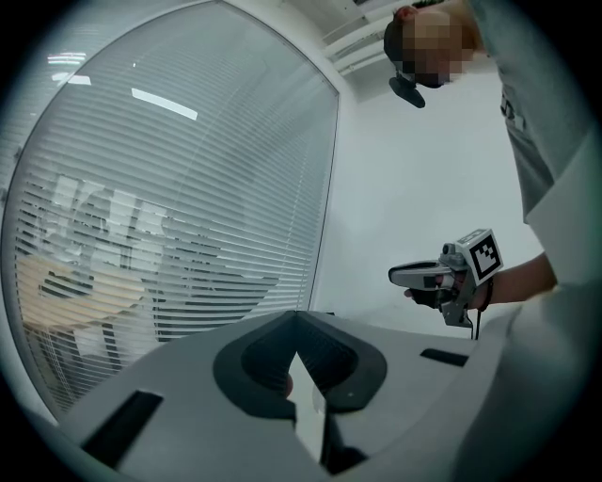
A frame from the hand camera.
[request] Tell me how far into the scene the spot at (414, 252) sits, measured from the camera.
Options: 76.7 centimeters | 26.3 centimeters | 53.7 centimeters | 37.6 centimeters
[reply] 53.7 centimeters
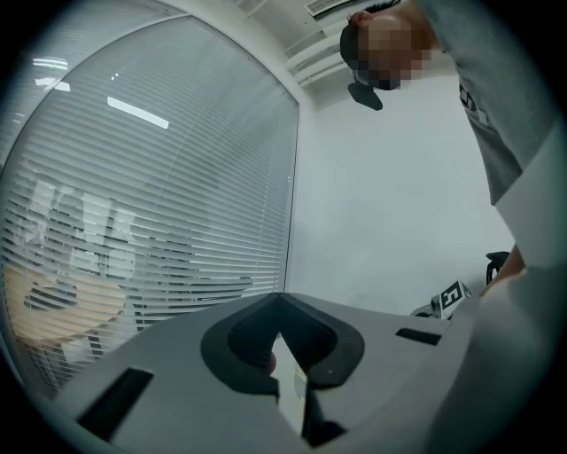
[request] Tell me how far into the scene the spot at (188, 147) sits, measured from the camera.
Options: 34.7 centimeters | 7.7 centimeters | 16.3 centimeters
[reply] 34.7 centimeters
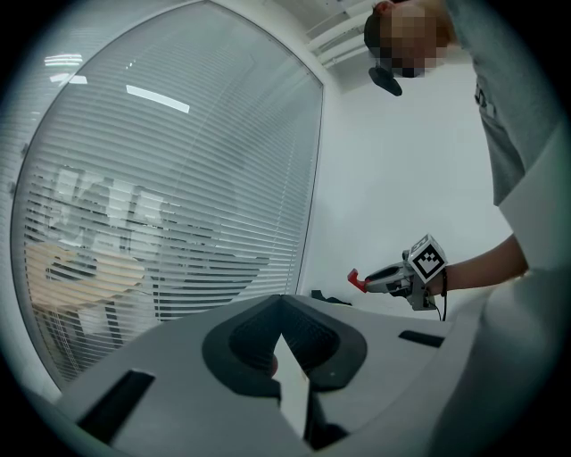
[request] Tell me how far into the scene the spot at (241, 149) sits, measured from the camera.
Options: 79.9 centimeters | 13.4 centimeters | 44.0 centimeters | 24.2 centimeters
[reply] 44.0 centimeters
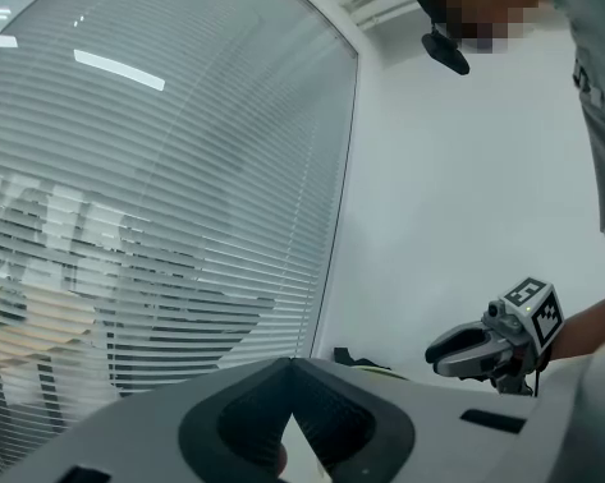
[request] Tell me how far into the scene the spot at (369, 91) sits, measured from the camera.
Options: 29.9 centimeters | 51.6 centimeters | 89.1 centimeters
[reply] 89.1 centimeters
